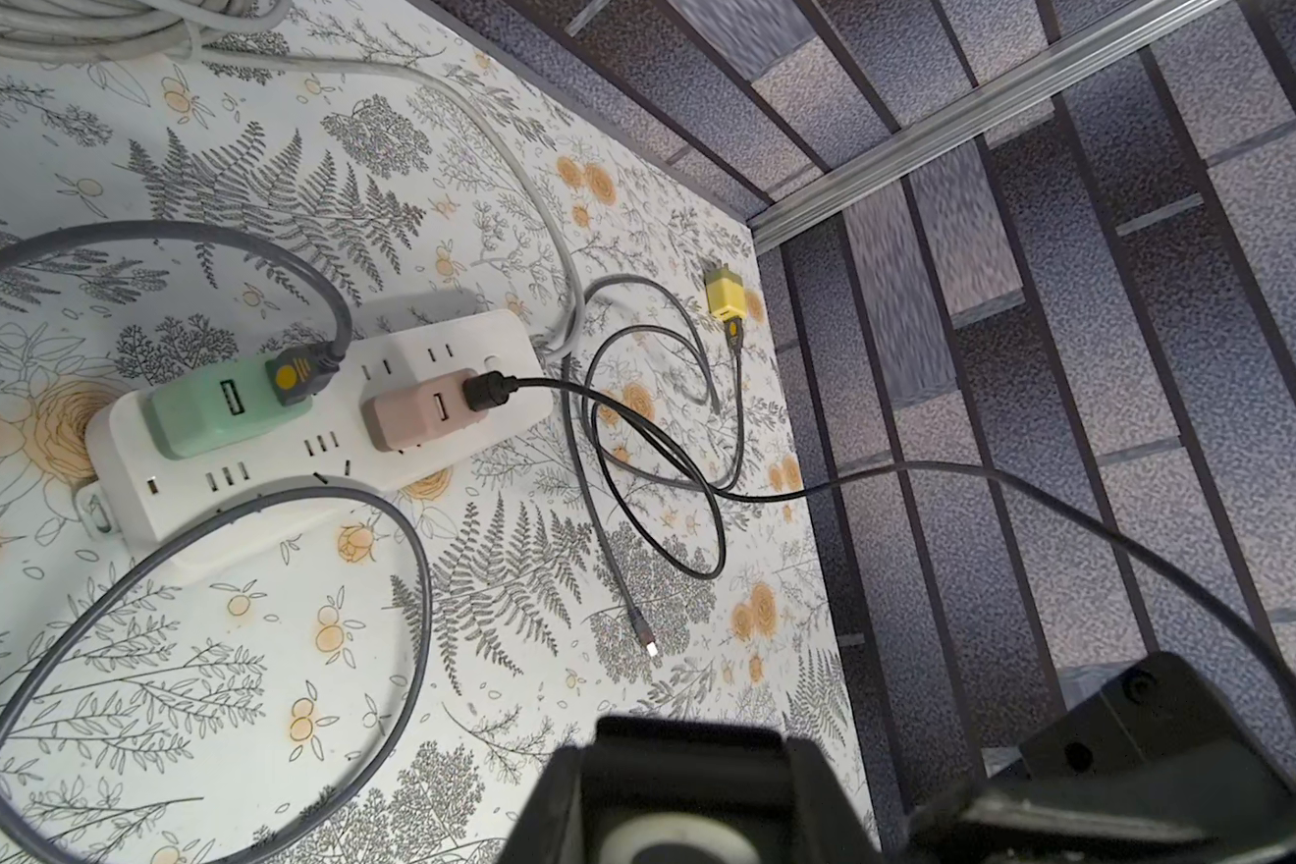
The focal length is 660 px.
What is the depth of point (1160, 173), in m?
0.658
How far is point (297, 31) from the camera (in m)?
0.401
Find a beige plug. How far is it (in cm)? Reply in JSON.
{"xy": [419, 412], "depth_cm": 30.8}
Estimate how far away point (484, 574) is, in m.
0.395
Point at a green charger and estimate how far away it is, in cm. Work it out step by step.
Pixel: (216, 405)
Edge pixels: (213, 364), (238, 441)
Size in pixels = sqrt((238 - 213)^2 + (441 - 364)^2) = 81 px
Actual size: about 2.8 cm
Distance from the camera = focal length * actual size / size in pixels = 660 * 2.8 / 81 = 22.8 cm
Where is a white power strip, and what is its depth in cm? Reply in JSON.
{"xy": [157, 494], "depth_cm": 25.5}
